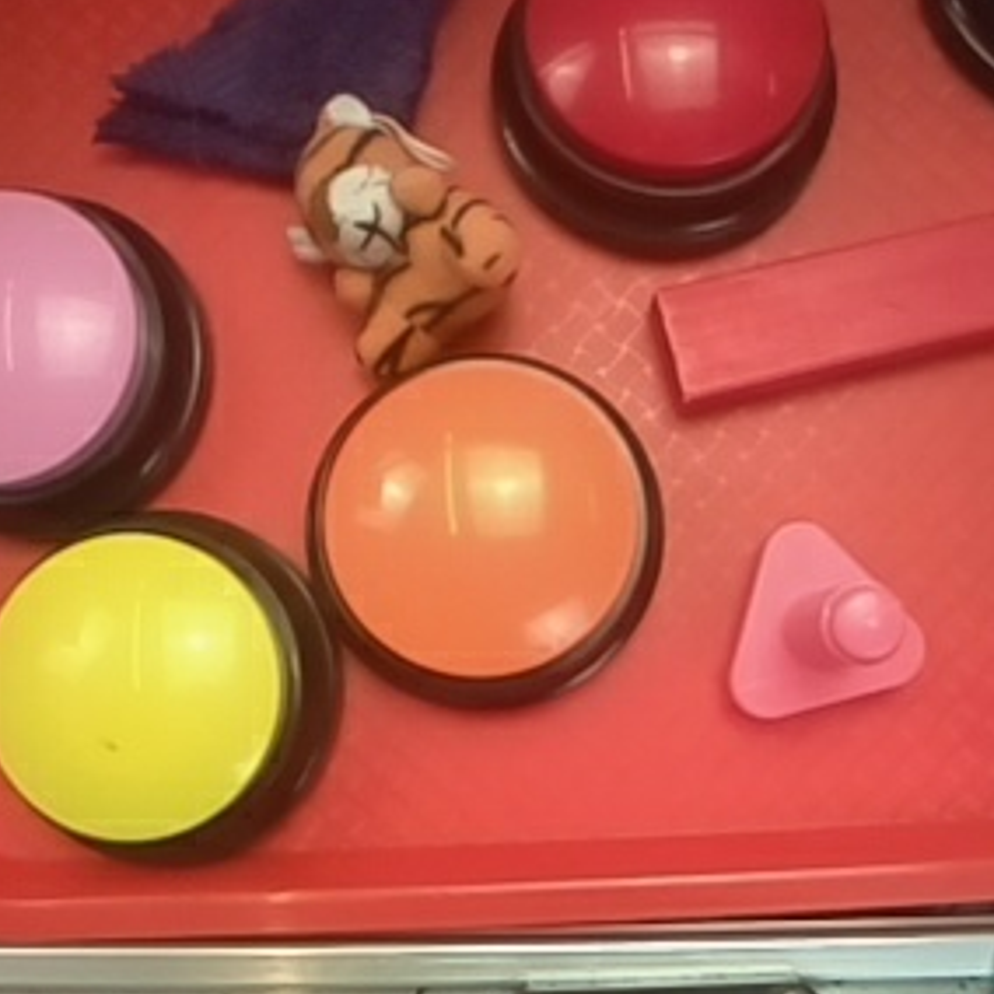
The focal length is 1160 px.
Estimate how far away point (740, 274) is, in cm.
28.2
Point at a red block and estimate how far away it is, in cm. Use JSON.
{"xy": [799, 320], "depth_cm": 28.2}
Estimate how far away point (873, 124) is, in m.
0.300
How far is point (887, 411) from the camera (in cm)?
29.8
